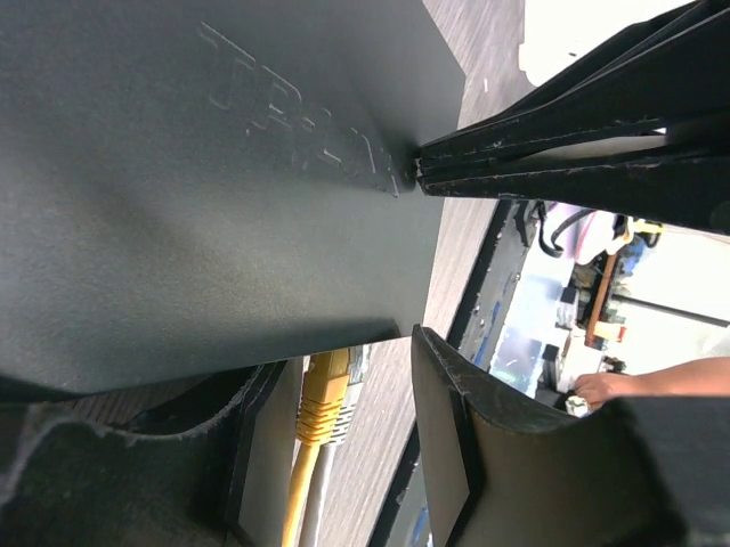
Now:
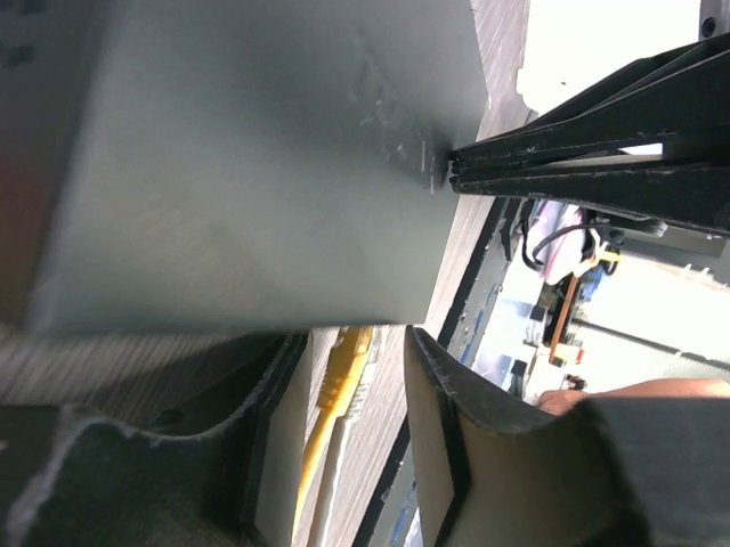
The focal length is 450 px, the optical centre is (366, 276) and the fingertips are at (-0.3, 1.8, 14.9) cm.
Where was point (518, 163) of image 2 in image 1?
[484, 160]
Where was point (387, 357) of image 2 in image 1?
[383, 365]
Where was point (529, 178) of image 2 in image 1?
[497, 177]
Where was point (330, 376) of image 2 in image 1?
[305, 404]
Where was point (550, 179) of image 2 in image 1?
[520, 177]
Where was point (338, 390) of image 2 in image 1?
[315, 419]
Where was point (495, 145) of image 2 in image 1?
[459, 140]
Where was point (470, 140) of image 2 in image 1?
[441, 134]
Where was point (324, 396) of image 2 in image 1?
[302, 425]
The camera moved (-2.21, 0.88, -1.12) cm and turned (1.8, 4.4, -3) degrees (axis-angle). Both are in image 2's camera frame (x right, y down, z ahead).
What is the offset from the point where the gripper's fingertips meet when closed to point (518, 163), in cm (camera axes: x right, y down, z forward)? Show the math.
Match in image 1: (484, 160)
Lens distortion: small
Without the rotation = (484, 160) rotated by (-1.8, -4.4, 3) degrees = (452, 182)
Disparity in x = 452 − 518 = -66 px
Pixels from centre = 452 − 366 = 86 px
Depth = (focal length × move right − pixels from centre × move ahead) / disparity = (450 × (-2.21) − 86 × (-1.12)) / (-66) = (-994.5 − (-96.32)) / (-66) = -898.18 / (-66) = 13.6 cm
Right of the camera = (x − centre x) × depth / focal length = (518 − 366) × 13.6 / 450 = 4.6 cm
Down from the camera = (y − centre y) × depth / focal length = (163 − 276) × 13.6 / 450 = -3.4 cm
From the fingertips = (right, down, depth) − fingertips = (4.6, -3.4, 13.6) − (-0.3, 1.8, 14.9) = (4.9, -5.2, -1.3) cm
Between the fingers? no
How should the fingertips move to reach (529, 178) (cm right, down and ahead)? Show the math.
Match in image 1: (497, 177)
Lens distortion: small
Without the rotation = (497, 177) rotated by (-1.8, -4.4, 3) degrees = (464, 199)
Disparity in x = 464 − 529 = -65 px
Pixels from centre = 464 − 366 = 98 px
Depth = (focal length × move right − pixels from centre × move ahead) / disparity = (450 × (-2.21) − 98 × (-1.12)) / (-65) = (-994.5 − (-109.76)) / (-65) = -884.74 / (-65) = 13.6 cm
Right of the camera = (x − centre x) × depth / focal length = (529 − 366) × 13.6 / 450 = 4.9 cm
Down from the camera = (y − centre y) × depth / focal length = (178 − 276) × 13.6 / 450 = -3.0 cm
From the fingertips = (right, down, depth) − fingertips = (4.9, -3.0, 13.6) − (-0.3, 1.8, 14.9) = (5.2, -4.8, -1.3) cm
Between the fingers? no
